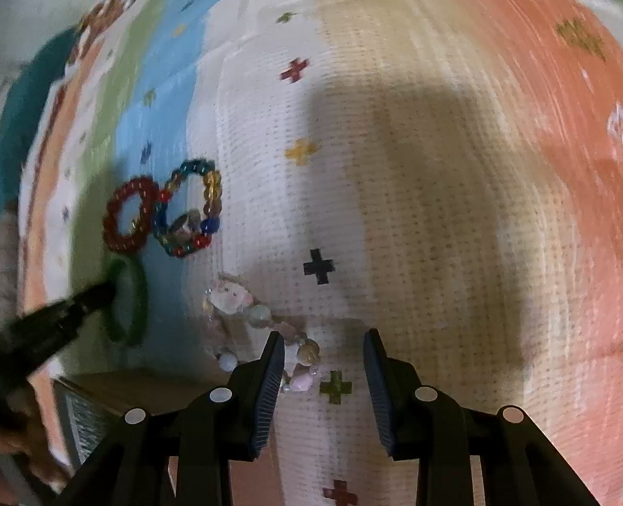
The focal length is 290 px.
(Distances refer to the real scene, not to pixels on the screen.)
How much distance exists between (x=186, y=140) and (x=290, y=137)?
8.6 centimetres

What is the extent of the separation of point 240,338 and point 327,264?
2.37 inches

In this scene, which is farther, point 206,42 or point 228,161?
point 206,42

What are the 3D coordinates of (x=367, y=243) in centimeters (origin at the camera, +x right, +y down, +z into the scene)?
(2.3, -0.4, 11.8)

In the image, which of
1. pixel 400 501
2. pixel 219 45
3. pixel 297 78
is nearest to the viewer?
pixel 400 501

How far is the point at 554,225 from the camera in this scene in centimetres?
8.8

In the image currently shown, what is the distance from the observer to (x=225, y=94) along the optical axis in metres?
0.166

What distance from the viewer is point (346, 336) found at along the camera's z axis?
0.117 meters

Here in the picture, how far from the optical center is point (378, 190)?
119 mm

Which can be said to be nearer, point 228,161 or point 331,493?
point 331,493

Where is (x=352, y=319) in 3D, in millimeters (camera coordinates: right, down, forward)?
(17, 27, 117)

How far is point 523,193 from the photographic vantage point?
95 mm

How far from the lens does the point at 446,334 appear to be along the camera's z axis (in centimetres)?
10.1

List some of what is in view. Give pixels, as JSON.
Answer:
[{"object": "shell bracelet", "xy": [235, 298]}, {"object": "bangle", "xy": [138, 303]}]

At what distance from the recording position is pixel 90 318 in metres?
0.207

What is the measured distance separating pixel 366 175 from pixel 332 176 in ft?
0.050

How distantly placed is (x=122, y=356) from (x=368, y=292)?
0.649 ft

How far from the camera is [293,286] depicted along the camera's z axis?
0.130 m
